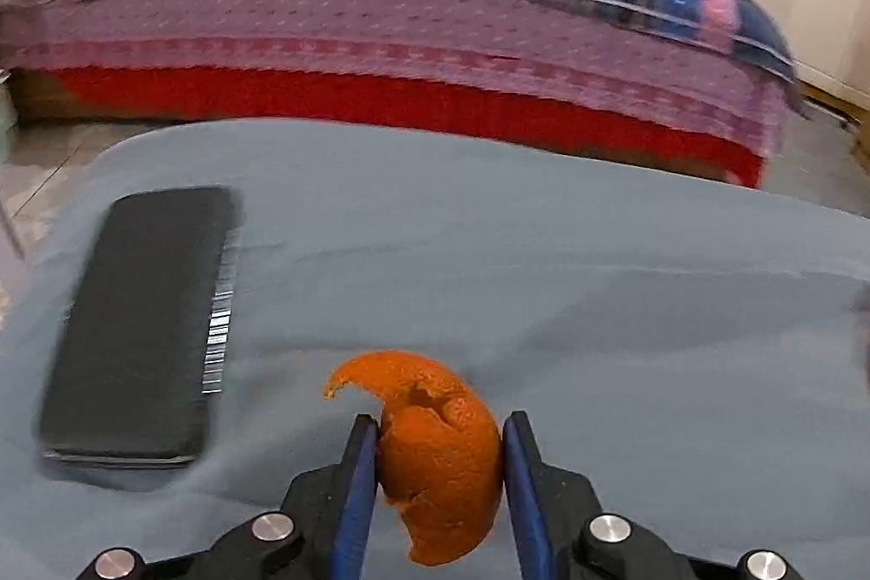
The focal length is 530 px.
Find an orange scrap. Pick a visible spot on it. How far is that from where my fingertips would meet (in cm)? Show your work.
Where the fingertips would meet: at (437, 438), depth ≈ 13.1 cm
Orange scrap: at (441, 441), depth ≈ 10.5 cm
Forward = object depth - fingertip depth = 10.5 - 13.1 = -2.6 cm
Right of the fingertips ≈ 0.1 cm
Down from the fingertips ≈ -0.6 cm
Straight-line distance = sqrt(forward^2 + right^2 + down^2) = sqrt((-2.6)^2 + 0.1^2 + (-0.6)^2) = 2.7 cm
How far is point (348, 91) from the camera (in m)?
1.067
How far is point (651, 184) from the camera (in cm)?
32.9
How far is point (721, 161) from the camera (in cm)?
105.4
